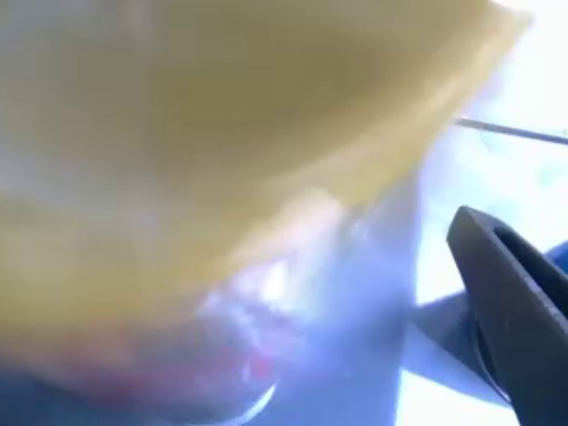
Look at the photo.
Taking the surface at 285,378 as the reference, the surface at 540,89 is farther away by 8.6 cm.
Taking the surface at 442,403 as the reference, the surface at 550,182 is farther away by 5.5 cm.
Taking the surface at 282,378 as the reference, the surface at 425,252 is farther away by 3.8 cm.
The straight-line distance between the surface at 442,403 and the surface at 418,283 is 4.9 cm.
